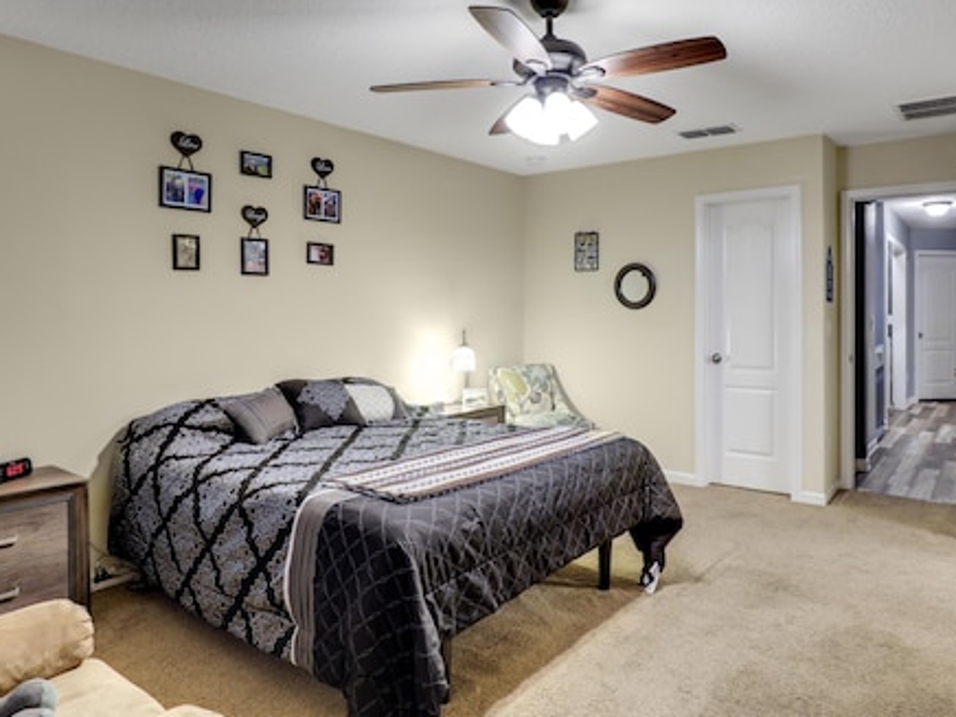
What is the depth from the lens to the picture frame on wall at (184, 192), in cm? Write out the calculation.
Edge pixels: (158, 189), (211, 189)
Real span parallel to the image plane ≈ 28.6 cm
Span in pixels = 211 − 158 = 53 px
Focal length ≈ 680 px
Depth = focal length × real span ÷ span in pixels = 680 × 28.6 ÷ 53 = 366.9 cm
